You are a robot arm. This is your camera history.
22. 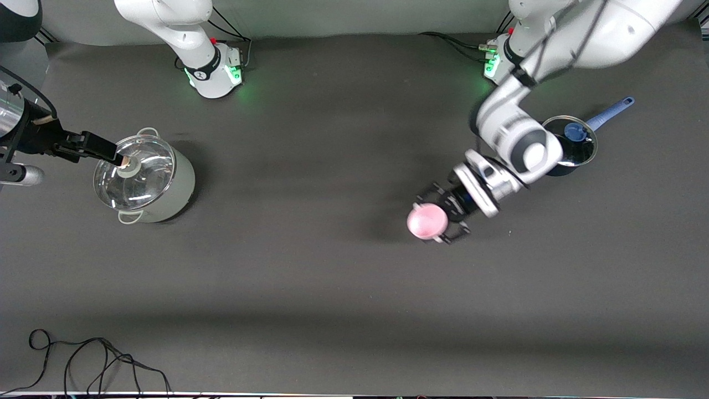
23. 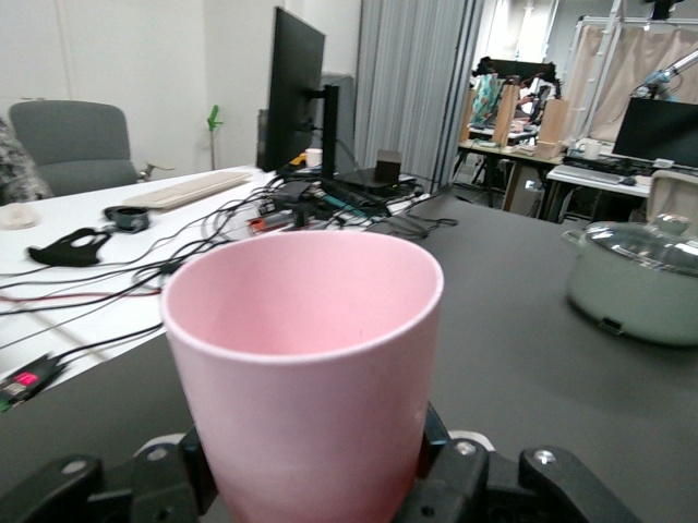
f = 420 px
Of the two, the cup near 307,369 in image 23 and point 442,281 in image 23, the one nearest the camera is the cup near 307,369 in image 23.
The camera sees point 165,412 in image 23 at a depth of 0.45 metres.
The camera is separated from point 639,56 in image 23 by 3.07 metres.
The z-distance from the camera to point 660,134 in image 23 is 2.23 metres.
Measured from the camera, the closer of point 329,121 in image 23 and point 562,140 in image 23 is point 329,121 in image 23.
